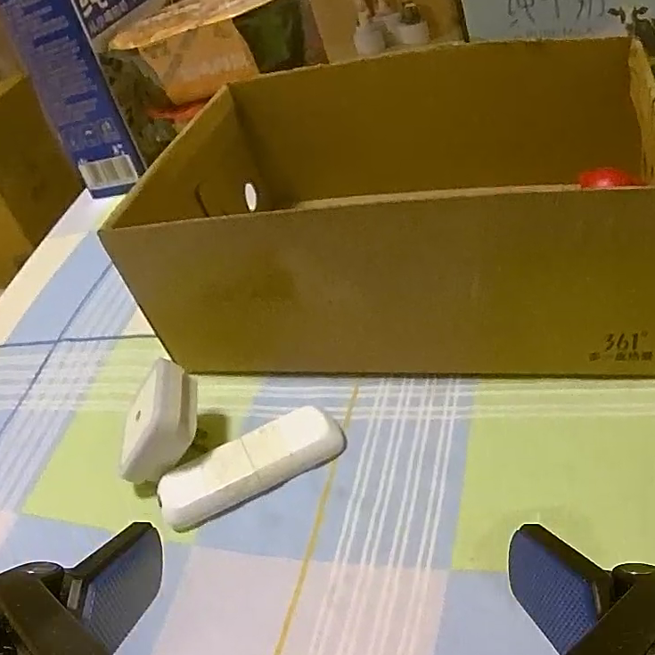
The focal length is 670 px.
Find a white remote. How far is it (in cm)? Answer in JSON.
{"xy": [300, 439], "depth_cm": 37.9}
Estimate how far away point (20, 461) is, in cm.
45.6
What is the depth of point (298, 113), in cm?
51.5
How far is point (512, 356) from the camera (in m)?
0.372
